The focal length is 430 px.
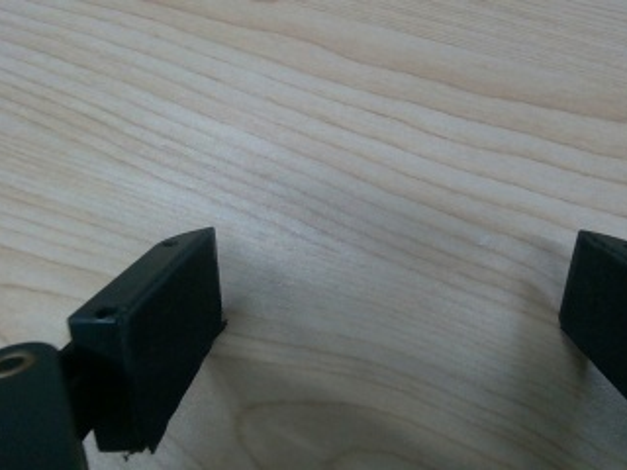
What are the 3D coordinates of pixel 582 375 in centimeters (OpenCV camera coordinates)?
(6.2, 3.2, 9.2)

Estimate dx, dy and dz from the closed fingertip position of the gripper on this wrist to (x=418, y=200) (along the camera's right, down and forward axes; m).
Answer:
(0.011, -0.016, 0.005)

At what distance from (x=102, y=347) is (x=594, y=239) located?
0.087 m

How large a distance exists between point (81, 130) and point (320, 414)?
11.1 cm

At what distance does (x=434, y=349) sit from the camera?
98mm

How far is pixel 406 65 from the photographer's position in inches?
5.49

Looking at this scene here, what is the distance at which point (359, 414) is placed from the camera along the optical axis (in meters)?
0.093

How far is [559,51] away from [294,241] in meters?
0.112

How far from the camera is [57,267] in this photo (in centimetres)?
11.5

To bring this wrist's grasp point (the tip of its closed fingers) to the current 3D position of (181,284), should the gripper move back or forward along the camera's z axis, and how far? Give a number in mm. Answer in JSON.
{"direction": "back", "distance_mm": 34}

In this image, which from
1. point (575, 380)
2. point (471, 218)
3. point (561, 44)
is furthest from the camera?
point (561, 44)

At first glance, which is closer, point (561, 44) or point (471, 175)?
point (471, 175)

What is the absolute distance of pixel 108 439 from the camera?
6.8 cm

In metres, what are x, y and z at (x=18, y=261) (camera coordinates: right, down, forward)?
(-0.077, 0.007, 0.117)

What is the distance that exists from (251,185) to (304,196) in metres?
0.016

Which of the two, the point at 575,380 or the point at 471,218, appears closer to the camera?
the point at 575,380

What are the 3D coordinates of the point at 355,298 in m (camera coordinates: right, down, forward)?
(0.011, 0.016, 0.105)

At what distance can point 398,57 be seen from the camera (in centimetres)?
14.1

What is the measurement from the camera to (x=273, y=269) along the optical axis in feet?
0.361

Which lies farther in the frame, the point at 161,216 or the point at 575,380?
the point at 161,216

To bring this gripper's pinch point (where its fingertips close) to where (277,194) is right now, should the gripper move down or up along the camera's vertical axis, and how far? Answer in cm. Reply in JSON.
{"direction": "up", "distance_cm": 1.8}

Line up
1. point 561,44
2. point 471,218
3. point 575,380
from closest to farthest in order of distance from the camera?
point 575,380
point 471,218
point 561,44

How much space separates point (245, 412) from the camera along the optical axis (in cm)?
9.5

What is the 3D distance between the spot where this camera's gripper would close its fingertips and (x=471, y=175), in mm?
37

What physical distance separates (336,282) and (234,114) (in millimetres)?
64

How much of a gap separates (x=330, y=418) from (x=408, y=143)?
0.078m

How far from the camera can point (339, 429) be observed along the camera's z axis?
0.301 ft
